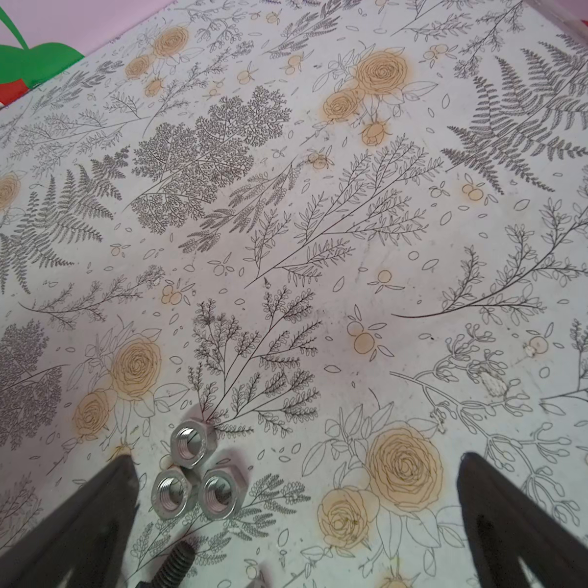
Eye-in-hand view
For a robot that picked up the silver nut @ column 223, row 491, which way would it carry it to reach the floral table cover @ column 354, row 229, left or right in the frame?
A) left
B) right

B) right

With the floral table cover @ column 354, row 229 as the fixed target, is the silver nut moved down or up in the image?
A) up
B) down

A) up

